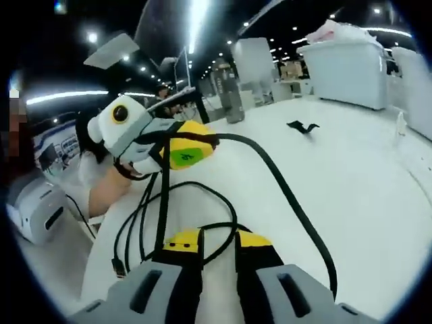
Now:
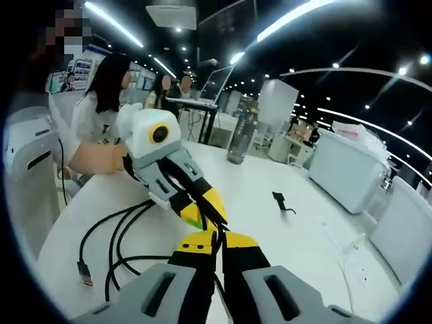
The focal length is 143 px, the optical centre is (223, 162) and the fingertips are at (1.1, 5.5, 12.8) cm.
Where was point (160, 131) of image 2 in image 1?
[118, 110]
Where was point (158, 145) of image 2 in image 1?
[125, 124]
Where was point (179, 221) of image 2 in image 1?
[197, 194]
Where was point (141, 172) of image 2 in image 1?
[123, 156]
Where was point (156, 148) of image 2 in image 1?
[126, 128]
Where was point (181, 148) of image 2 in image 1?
[153, 120]
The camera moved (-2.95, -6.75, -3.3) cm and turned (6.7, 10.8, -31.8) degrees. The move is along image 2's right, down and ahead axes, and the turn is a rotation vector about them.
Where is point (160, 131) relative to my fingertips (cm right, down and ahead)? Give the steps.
Match in image 1: (118, 110)
Lens distortion: too large to triangulate
Depth ≈ 14.2 cm
Right of the camera ≈ -6.8 cm
Down from the camera ≈ -3.4 cm
Offset = (right, down, depth) − fingertips = (-6.8, -3.4, 14.2) − (1.1, 5.5, 12.8) = (-7.9, -8.9, 1.4) cm
Is that point where the fingertips would close? no
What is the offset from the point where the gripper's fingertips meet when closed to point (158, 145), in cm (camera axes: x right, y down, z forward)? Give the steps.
Match in image 1: (125, 124)
Lens distortion: too large to triangulate
Depth ≈ 14.8 cm
Right of the camera ≈ -7.3 cm
Down from the camera ≈ -1.9 cm
Offset = (right, down, depth) − fingertips = (-7.3, -1.9, 14.8) − (1.1, 5.5, 12.8) = (-8.4, -7.4, 2.0) cm
Is that point where the fingertips would close? no
